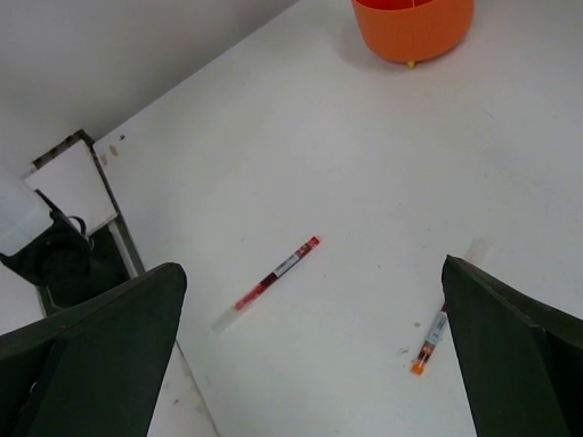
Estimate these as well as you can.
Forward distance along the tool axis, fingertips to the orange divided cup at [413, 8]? 40.4cm
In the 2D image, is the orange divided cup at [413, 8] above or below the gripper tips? above
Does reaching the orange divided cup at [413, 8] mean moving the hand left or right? right
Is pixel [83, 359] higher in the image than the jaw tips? no
